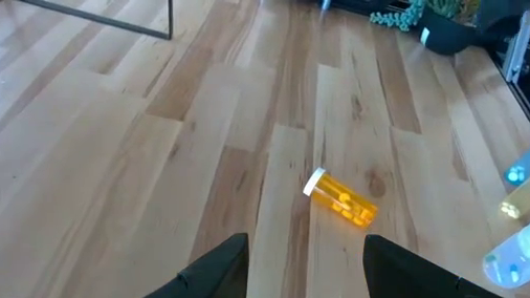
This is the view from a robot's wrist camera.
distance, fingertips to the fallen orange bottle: 19.4 centimeters.
